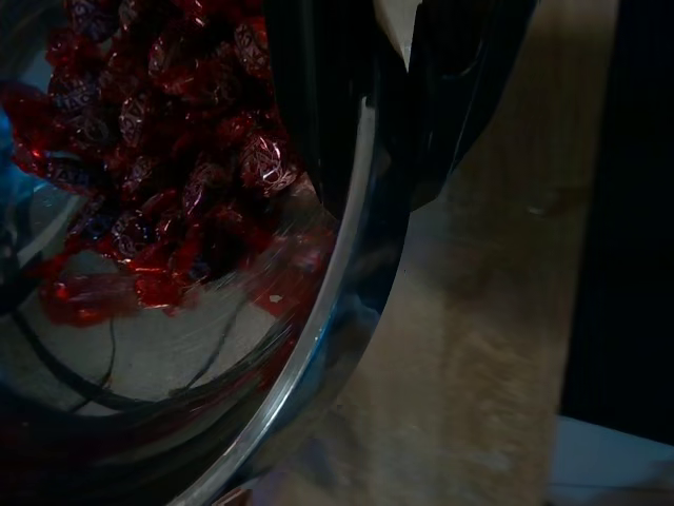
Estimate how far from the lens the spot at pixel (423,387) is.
0.273 m

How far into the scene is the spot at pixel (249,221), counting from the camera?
0.136 m

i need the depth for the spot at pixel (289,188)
0.137 m

